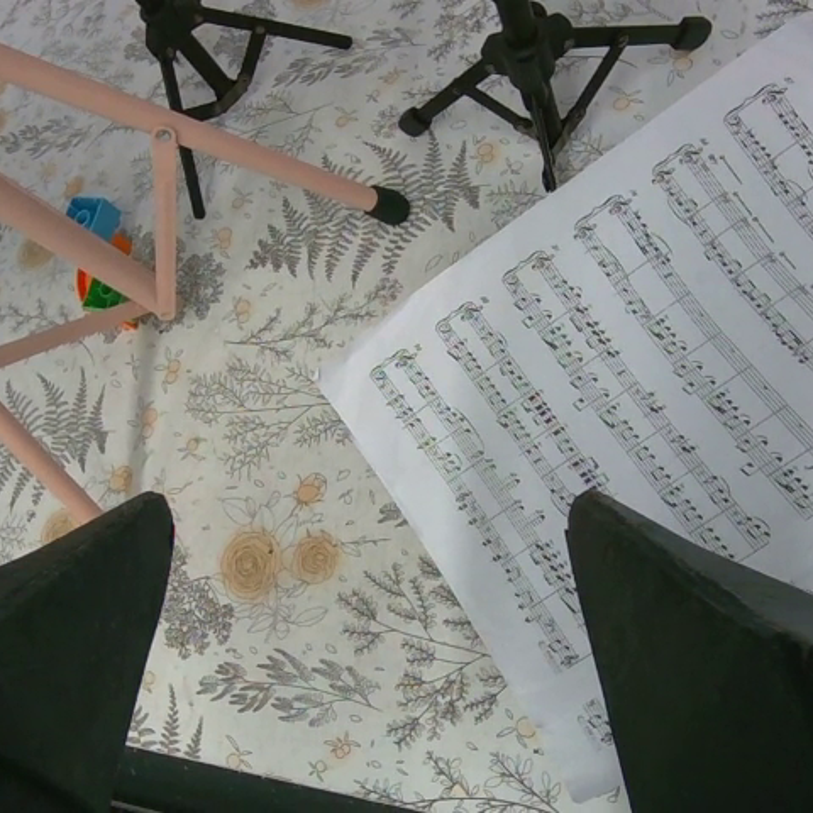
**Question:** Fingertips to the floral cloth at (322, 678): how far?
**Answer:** 0.265 m

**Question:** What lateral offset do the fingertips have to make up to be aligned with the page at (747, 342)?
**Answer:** 0.177 m to the right

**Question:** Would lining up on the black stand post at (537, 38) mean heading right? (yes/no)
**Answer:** yes

